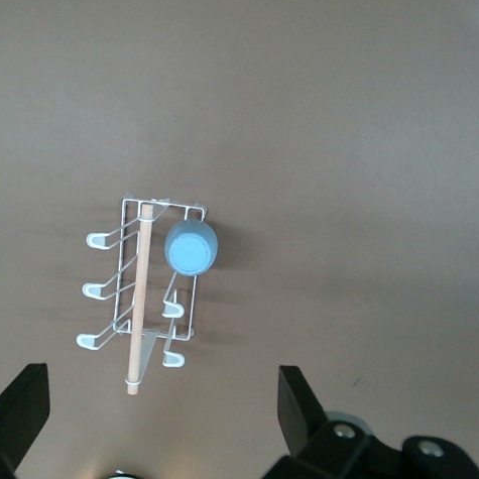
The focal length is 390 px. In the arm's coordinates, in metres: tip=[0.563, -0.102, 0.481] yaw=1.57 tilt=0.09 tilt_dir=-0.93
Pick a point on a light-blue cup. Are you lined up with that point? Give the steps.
Light-blue cup: at (192, 241)
Going straight down, the gripper lands at: (199, 253)
Offset right in the image ≈ -0.009 m
Offset up in the image ≈ 0.016 m
Image right, in the arm's axes = (cos(yaw), sin(yaw)) = (cos(1.57), sin(1.57)) = (0.001, 1.000)
Image up, in the arm's axes = (-sin(yaw), cos(yaw)) = (-1.000, 0.001)
Move = offset right × image right + offset up × image up = -0.009 × (0.001, 1.000) + 0.016 × (-1.000, 0.001) = (-0.016, -0.009) m
Target = tip + move = (0.563, -0.102) + (-0.016, -0.009) = (0.547, -0.111) m
Length of the move = √((-0.016)² + (-0.009)²) = 0.018 m
Lined up (within 0.02 m)? 0.018 < 0.02, so yes
